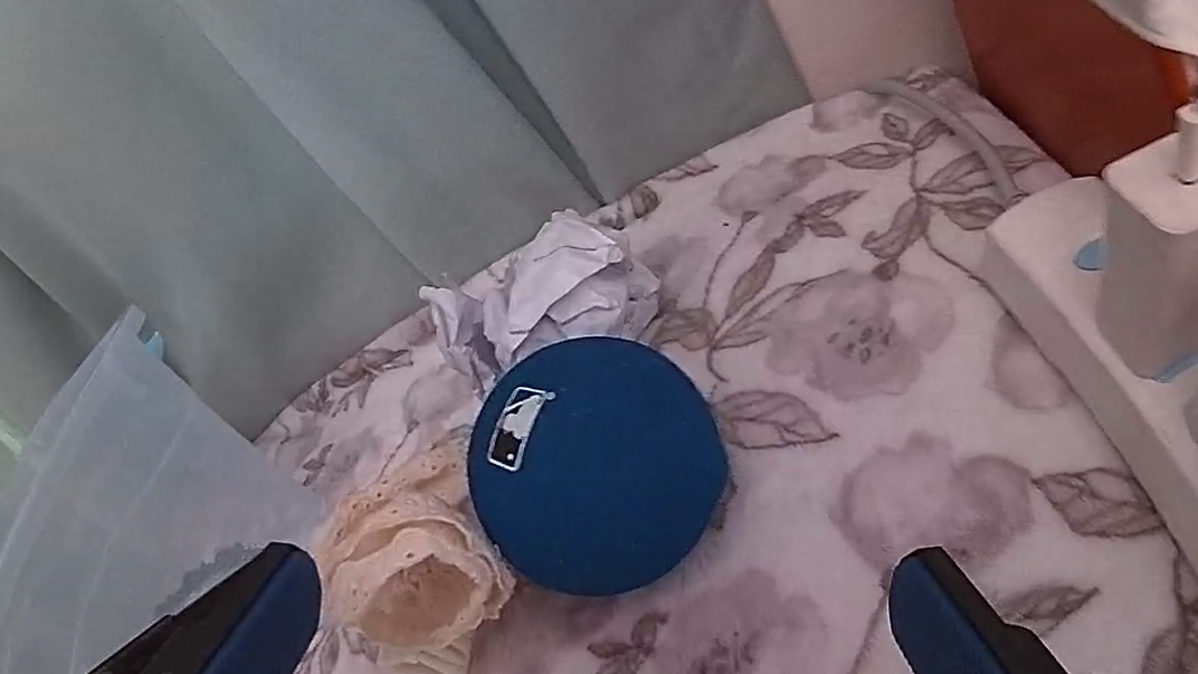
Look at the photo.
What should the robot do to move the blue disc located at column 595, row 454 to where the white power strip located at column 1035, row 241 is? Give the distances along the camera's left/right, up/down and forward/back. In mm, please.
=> right by 133 / up by 60 / back by 4
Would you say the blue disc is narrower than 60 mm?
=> No
